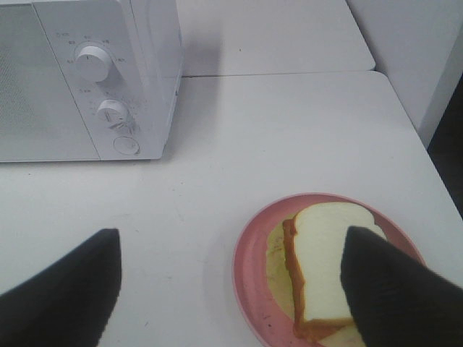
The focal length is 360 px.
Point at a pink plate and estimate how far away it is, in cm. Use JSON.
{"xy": [272, 327], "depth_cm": 37.5}
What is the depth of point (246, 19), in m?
0.868
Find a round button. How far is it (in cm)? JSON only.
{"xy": [126, 144], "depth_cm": 51.5}
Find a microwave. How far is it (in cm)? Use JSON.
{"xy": [90, 68], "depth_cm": 40.9}
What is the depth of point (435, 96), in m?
0.538
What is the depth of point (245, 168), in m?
0.538
